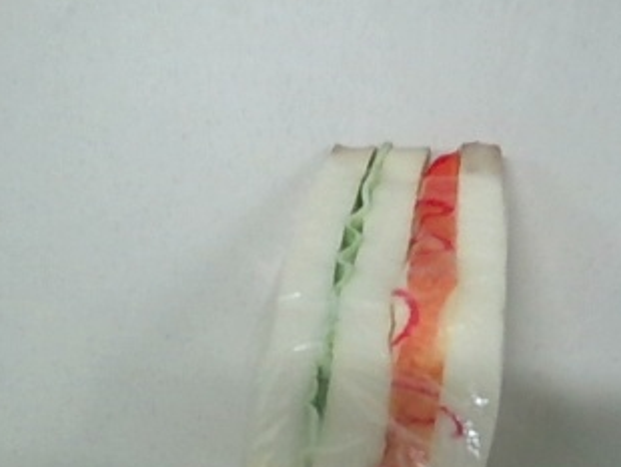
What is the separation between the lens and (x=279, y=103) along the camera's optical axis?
0.222m

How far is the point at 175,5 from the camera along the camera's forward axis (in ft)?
0.741

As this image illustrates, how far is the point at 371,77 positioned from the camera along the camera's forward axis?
0.218 metres

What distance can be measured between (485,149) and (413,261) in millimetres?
53

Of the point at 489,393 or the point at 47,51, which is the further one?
the point at 47,51

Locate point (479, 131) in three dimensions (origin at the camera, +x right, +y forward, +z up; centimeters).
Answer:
(4.7, 21.4, 2.8)

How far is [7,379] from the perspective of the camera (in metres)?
0.232

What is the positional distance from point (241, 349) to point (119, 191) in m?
0.056

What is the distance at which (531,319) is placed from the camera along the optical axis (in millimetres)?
211

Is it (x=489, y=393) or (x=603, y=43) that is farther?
(x=603, y=43)

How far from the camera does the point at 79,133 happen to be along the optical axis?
23.0cm

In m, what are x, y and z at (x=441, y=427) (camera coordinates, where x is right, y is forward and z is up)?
(0.025, 0.145, -0.037)

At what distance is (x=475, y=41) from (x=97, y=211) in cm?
11.5

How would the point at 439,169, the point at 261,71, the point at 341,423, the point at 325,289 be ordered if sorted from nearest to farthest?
the point at 341,423 < the point at 325,289 < the point at 439,169 < the point at 261,71

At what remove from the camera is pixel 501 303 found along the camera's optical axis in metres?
0.165

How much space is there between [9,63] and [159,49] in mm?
42

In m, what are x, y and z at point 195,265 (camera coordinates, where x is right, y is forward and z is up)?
(-0.032, 0.225, -0.009)

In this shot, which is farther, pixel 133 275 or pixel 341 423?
pixel 133 275

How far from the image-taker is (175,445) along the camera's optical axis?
22.5cm

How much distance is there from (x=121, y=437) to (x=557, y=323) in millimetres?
129

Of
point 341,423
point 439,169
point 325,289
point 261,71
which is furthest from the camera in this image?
point 261,71

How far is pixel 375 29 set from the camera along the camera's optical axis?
0.218 metres

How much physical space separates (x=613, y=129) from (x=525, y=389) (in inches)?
3.01
